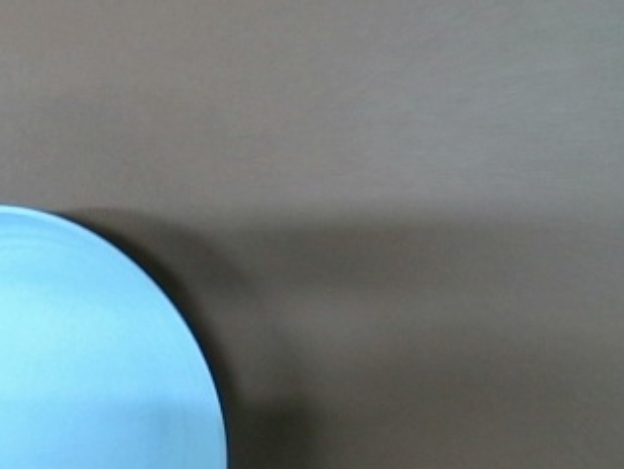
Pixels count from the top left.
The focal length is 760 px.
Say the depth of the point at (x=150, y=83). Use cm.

about 31.7 cm

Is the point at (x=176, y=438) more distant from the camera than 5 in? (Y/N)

Y

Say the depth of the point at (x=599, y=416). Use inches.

about 11.6 in

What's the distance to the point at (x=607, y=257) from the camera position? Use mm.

about 291 mm

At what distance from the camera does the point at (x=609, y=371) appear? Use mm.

about 294 mm

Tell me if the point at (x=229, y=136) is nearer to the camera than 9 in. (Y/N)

N

